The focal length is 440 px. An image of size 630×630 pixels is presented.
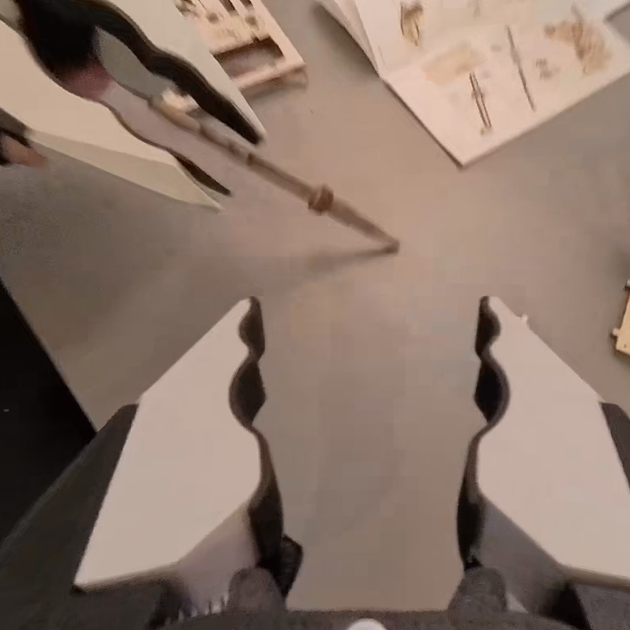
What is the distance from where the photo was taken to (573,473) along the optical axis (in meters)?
0.068

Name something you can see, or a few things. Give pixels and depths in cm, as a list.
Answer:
- wooden rod (322, 199): 24.5 cm
- grey table (501, 224): 25.7 cm

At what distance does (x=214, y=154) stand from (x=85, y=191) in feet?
0.256

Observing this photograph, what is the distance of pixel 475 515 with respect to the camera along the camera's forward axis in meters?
0.067

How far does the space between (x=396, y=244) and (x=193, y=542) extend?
217 mm

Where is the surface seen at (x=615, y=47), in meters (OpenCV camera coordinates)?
(0.214, -0.188, 0.300)

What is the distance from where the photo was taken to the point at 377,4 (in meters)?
0.292

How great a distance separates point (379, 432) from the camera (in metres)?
0.218

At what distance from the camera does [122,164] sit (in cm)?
17.7

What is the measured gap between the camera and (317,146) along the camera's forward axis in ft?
0.948

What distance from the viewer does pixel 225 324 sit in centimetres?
11.8

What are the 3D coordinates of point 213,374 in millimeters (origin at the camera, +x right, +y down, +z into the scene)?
(-21, 13, 99)

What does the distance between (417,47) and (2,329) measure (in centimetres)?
30.5

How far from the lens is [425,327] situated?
0.778ft
